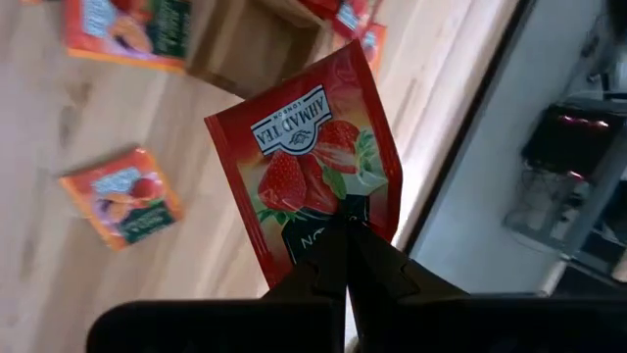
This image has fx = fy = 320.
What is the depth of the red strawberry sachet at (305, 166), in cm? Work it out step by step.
Physical span ~ 5.8 cm
Opposite edges: (234, 194), (390, 134)
Span in the image = sqrt((390 - 234)**2 + (194 - 134)**2) = 167 px
Depth = focal length * physical span / span in the image = 320 * 5.8 / 167 = 11.1 cm
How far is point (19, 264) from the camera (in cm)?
24.2
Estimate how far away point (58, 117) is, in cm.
22.4
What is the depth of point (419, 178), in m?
0.488
